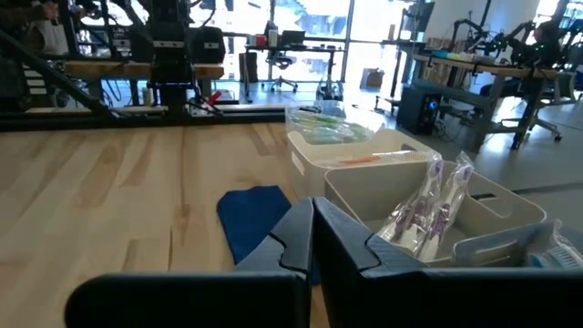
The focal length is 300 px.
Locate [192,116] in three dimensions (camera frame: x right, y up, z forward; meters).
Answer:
(-0.231, 0.107, 0.703)

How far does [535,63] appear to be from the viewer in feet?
9.27

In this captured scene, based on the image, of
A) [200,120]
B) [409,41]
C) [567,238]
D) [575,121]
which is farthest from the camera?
[575,121]

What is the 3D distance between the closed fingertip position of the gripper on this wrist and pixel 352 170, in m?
0.25

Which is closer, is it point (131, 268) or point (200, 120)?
point (131, 268)

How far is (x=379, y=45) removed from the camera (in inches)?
174.79

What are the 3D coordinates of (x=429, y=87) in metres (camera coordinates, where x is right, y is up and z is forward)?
(1.608, 0.856, 3.396)

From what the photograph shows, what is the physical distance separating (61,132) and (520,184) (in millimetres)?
2914

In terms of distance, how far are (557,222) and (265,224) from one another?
0.956 ft

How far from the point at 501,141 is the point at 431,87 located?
0.98 metres

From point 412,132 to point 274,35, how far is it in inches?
86.57

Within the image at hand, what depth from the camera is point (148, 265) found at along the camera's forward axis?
300 mm

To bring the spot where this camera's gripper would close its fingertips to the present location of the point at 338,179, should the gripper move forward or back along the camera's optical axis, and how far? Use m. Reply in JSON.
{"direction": "forward", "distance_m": 0.242}

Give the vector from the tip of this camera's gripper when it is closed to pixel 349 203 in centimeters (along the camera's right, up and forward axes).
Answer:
(6.3, -3.4, 26.0)

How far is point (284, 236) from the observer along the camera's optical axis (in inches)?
2.88

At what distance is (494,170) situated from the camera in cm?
256.2

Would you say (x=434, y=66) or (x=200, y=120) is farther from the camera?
(x=434, y=66)

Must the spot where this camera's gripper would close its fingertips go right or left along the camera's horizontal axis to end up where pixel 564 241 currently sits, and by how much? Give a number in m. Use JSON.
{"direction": "right", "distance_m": 0.226}

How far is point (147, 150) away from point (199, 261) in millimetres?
331

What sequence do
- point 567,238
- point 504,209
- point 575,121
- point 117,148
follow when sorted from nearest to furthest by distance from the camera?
point 567,238, point 504,209, point 117,148, point 575,121

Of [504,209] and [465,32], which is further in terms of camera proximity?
[465,32]

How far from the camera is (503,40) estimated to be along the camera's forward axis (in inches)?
119.51

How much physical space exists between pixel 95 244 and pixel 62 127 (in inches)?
17.45

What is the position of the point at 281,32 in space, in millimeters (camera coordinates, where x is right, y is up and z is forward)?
(-122, 1769, 4056)

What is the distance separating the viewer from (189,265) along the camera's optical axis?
303 mm

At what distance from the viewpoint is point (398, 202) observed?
391mm

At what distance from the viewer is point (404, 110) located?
357.5cm
